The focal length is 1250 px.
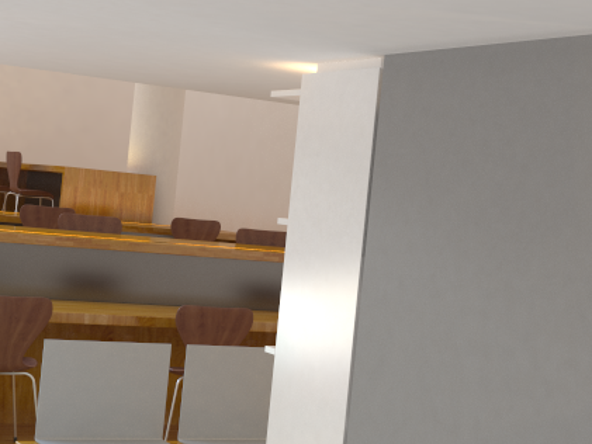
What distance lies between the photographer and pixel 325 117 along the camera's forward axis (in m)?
3.03

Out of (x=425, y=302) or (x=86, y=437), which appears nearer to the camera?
(x=425, y=302)

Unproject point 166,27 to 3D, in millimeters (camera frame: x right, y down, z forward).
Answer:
(-281, -423, 2684)

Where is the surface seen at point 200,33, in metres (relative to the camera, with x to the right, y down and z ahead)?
(-0.21, -0.42, 2.73)

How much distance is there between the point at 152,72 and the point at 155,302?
273 centimetres

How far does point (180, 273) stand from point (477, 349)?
4043 mm

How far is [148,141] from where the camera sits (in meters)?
10.2

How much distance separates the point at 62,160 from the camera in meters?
13.1

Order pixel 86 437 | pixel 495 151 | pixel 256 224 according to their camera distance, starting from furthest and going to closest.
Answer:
pixel 256 224
pixel 86 437
pixel 495 151

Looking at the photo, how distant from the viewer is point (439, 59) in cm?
265

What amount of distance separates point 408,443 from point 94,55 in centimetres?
144

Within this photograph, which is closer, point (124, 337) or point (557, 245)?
point (557, 245)

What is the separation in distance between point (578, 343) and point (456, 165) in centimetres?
50

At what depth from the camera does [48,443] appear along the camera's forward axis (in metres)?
4.01

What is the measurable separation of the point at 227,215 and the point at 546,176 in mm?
10219

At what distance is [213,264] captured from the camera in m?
6.49

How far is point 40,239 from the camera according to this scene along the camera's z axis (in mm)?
5997

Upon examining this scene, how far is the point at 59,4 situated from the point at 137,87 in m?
7.86

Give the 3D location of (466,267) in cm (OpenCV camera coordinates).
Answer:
(34, 9, 252)

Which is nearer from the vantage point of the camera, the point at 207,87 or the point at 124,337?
the point at 207,87

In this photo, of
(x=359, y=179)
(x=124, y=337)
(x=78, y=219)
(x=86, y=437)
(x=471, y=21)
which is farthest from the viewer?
(x=78, y=219)

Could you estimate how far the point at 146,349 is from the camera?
4.23 metres

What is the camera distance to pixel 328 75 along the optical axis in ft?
9.96
